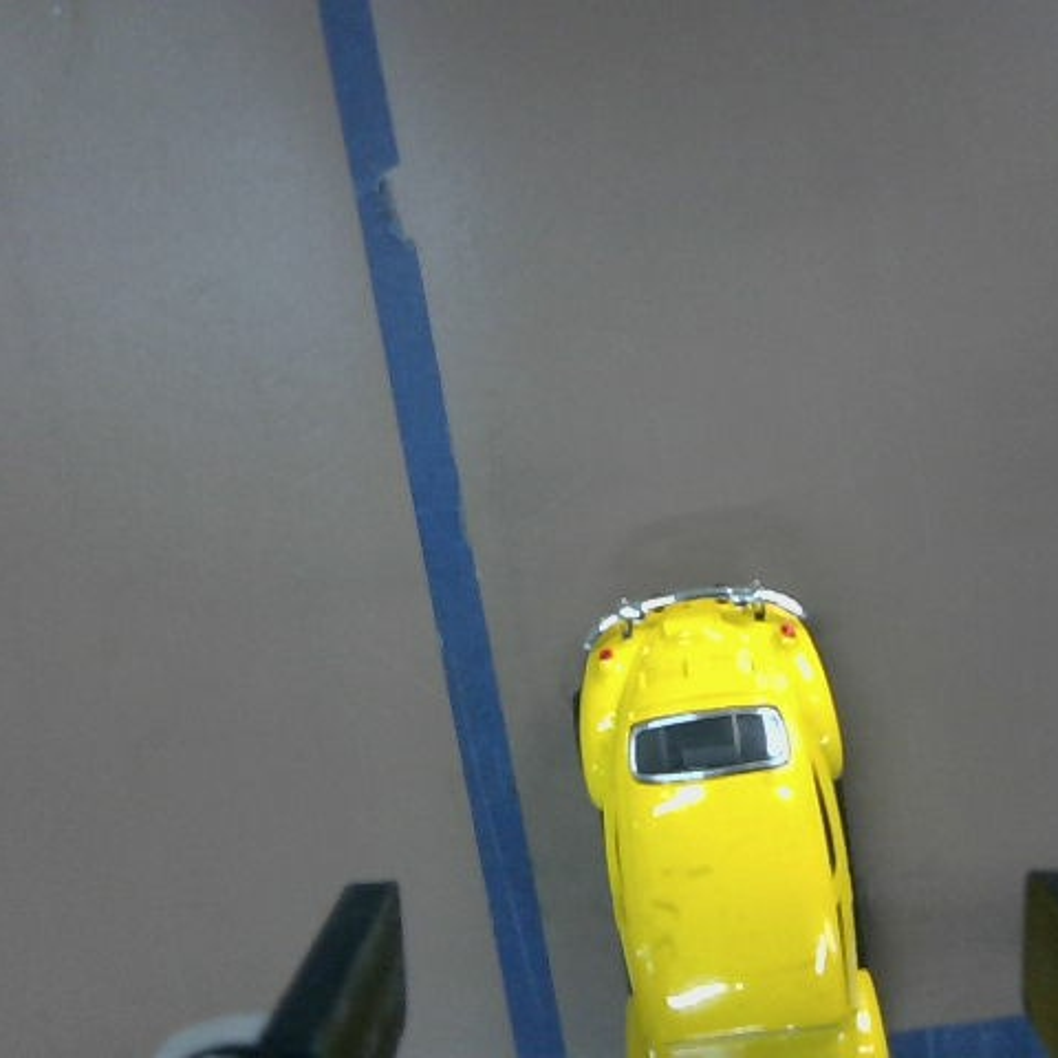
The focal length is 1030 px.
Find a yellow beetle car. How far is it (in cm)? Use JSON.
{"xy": [706, 715], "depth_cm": 17.1}
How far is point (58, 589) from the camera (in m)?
0.211
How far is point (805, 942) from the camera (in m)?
0.167
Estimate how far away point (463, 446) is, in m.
0.202
